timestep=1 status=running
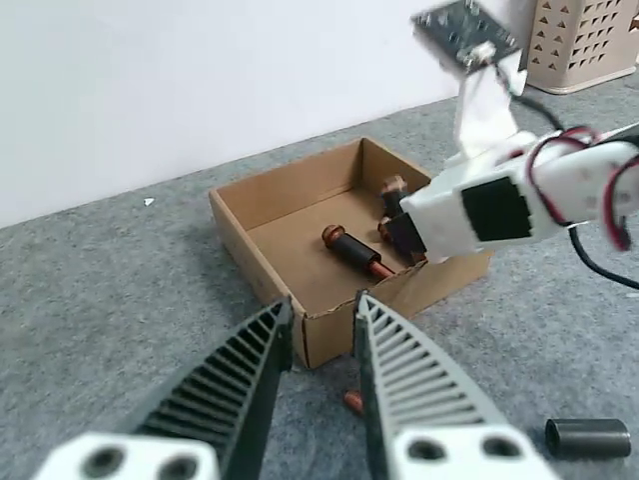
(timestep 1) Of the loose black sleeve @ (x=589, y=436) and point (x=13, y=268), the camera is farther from point (x=13, y=268).
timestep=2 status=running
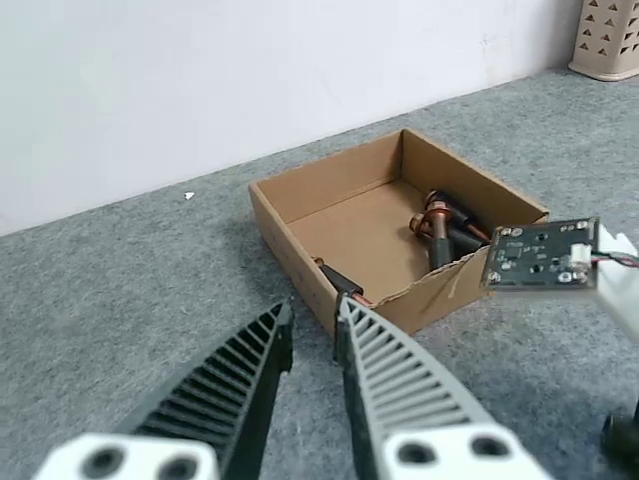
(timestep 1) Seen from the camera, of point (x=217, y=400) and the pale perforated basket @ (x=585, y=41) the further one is the pale perforated basket @ (x=585, y=41).
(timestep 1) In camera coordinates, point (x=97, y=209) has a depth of 44.3 cm.
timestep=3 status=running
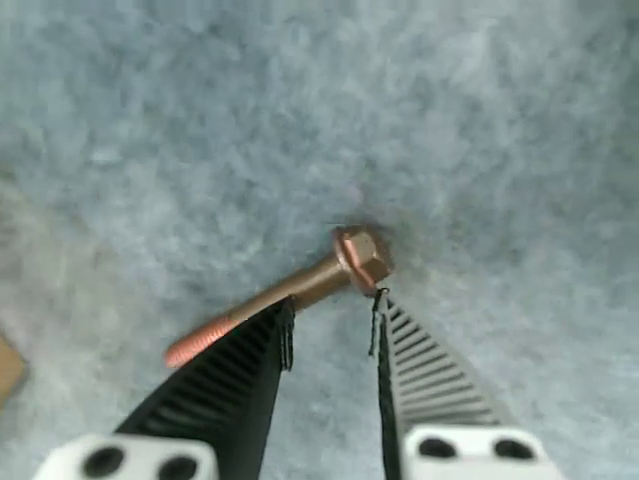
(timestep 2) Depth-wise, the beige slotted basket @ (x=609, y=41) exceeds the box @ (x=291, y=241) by 23.4 cm.
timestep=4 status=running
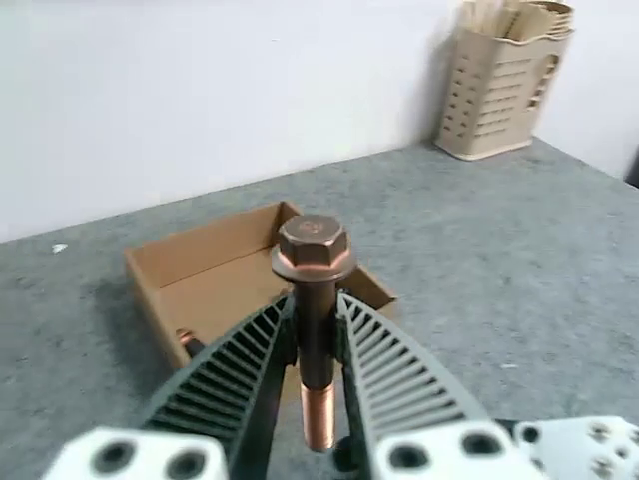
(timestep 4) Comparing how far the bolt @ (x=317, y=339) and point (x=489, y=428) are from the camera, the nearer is point (x=489, y=428).
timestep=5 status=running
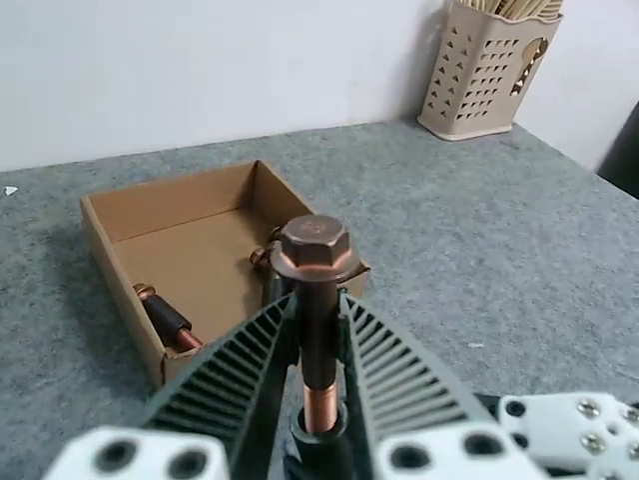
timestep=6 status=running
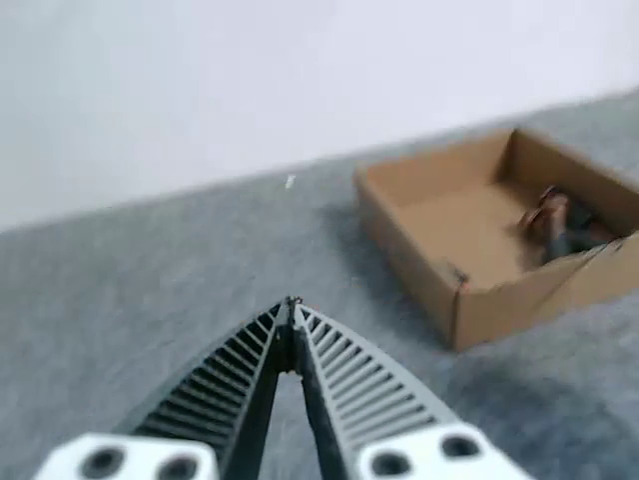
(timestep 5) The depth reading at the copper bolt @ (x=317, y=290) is 11.4 cm.
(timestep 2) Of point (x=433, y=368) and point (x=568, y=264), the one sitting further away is point (x=568, y=264).
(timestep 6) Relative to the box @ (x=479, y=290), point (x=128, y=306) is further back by 11.5 cm.
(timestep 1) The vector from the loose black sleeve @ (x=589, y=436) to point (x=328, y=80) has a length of 40.9 cm.
